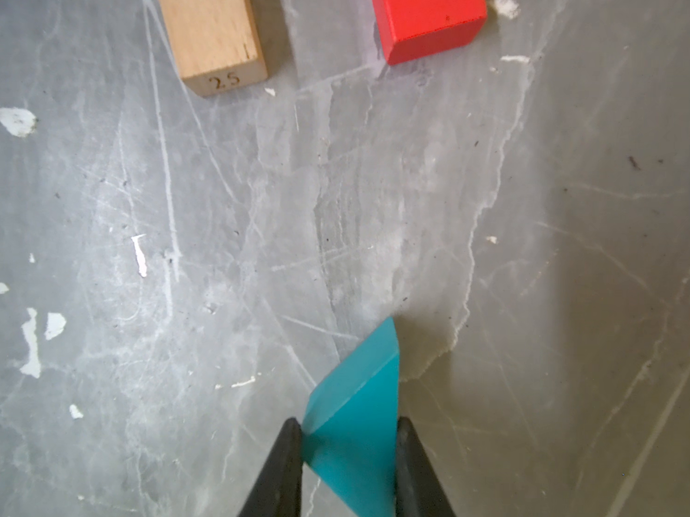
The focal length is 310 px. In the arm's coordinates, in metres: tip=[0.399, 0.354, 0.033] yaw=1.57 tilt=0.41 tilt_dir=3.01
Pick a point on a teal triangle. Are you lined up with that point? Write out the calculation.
Teal triangle: pixel (348, 425)
Spot straight below the gripper: (336, 434)
Error right in the image ≈ 0.003 m
Error up in the image ≈ 0.009 m
Image right, in the arm's axes = (cos(yaw), sin(yaw)) = (cos(1.57), sin(1.57)) = (0.001, 1.000)
Image up, in the arm's axes = (-sin(yaw), cos(yaw)) = (-1.000, 0.001)
Move = error right × image right + error up × image up = 0.003 × (0.001, 1.000) + 0.009 × (-1.000, 0.001) = (-0.009, 0.003) m
New position = tip + move = (0.399, 0.354) + (-0.009, 0.003) = (0.390, 0.357) m
Length of the move = √((-0.009)² + 0.003²) = 0.009 m
Lined up (within 0.02 m)? 0.009 < 0.02, so yes
